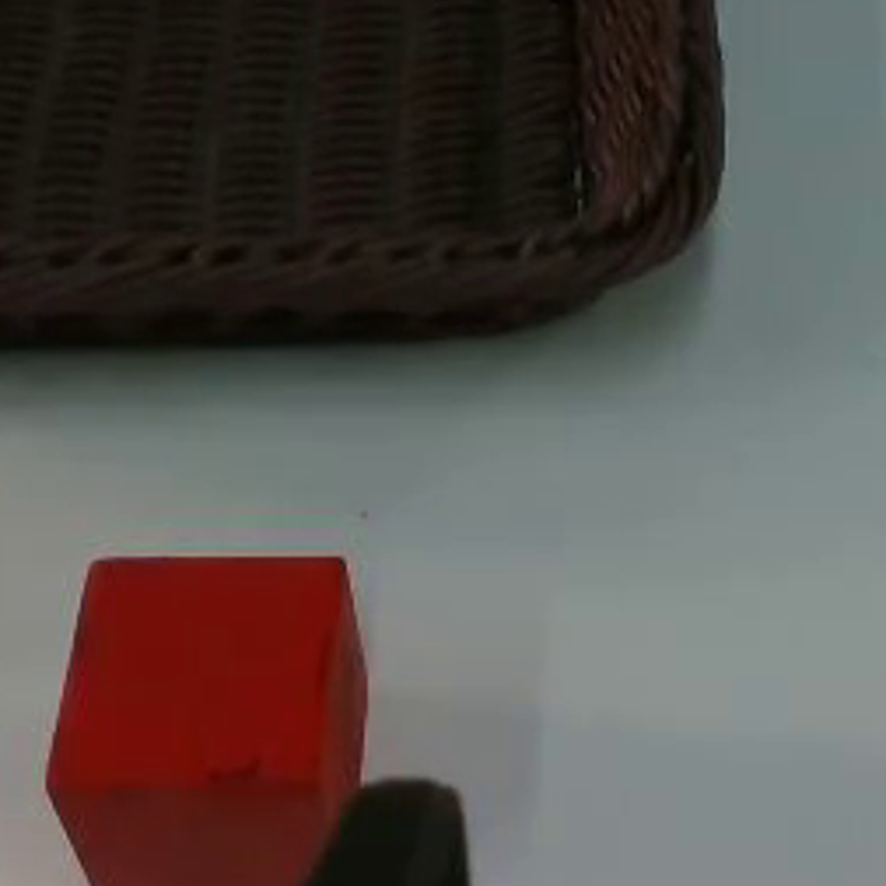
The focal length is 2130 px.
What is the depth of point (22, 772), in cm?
43.1
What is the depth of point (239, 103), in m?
0.531
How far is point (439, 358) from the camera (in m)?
0.495
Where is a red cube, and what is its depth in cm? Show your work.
Location: (204, 719)
Edge pixels: (57, 730), (362, 730)
Size in the image = 362 - 57 = 305 px
Physical size ≈ 5.8 cm
Distance from the camera = focal length · physical size / size in the image = 2130 · 5.8 / 305 = 40.5 cm
